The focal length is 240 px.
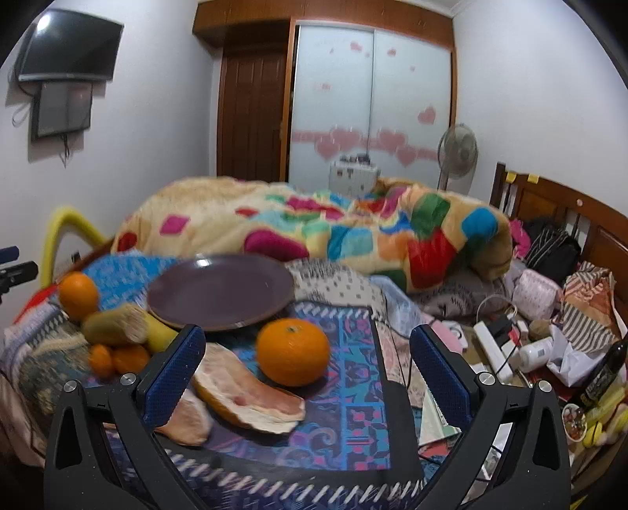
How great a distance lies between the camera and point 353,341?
239 millimetres

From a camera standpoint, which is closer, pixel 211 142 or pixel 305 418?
pixel 305 418

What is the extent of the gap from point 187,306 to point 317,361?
179 mm

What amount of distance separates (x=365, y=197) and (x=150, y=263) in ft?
3.51

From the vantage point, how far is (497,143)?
45.19 inches

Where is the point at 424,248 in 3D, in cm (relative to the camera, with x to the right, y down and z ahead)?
(30.6, -3.0, 58.3)

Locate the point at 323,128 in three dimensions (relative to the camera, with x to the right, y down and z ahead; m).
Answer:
(0.141, -1.143, 1.879)

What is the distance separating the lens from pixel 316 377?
7.27 inches

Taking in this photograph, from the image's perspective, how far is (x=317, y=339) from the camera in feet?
0.63

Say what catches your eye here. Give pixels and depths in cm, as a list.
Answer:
- round purple plate (219, 290): 30.9 cm
- pale pomelo wedge (247, 390): 16.0 cm

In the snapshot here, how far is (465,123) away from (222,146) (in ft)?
8.45

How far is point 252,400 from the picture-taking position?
15.3cm

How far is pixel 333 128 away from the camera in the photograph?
187.1 cm

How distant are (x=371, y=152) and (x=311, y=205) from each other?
1.26 m

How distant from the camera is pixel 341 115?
5.938ft

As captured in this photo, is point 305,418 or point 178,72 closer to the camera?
point 305,418

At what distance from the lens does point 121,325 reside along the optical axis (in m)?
0.15

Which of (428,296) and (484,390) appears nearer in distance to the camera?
(484,390)
